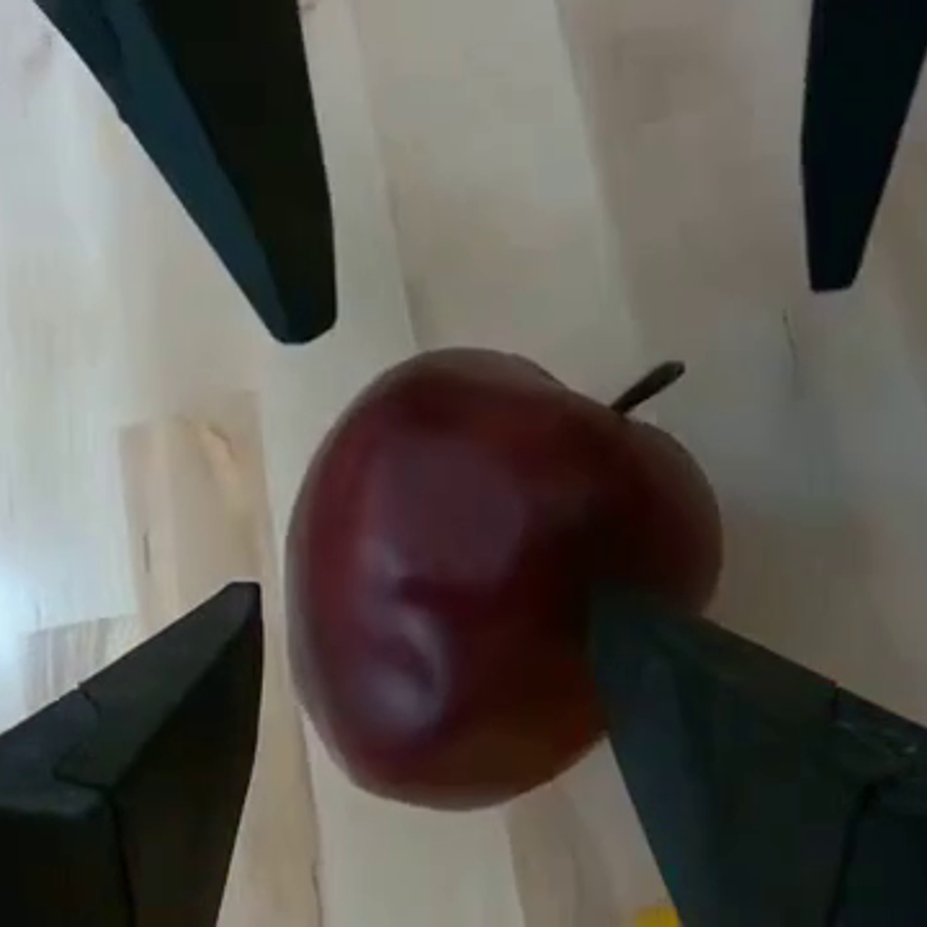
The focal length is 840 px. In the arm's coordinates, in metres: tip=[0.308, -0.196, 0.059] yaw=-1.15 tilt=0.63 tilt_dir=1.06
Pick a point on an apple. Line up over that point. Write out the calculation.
Apple: at (503, 580)
Going straight down, the gripper lands at: (445, 615)
Error right in the picture: about 0.009 m
Error up in the picture: about 0.005 m
Picture right, in the arm's axes = (cos(yaw), sin(yaw)) = (cos(-1.15), sin(-1.15)) = (0.408, -0.913)
Picture up, in the arm's axes = (-sin(yaw), cos(yaw)) = (0.913, 0.408)
Move = error right * picture right + error up * picture up = 0.009 * (0.408, -0.913) + 0.005 * (0.913, 0.408) = (0.008, -0.006) m
Goal = tip + move = (0.308, -0.196) + (0.008, -0.006) = (0.316, -0.202) m
Distance to move = sqrt(0.008^2 + (-0.006)^2) = 0.010 m
Already lined up (within 0.02 m)? 0.010 < 0.02, so yes
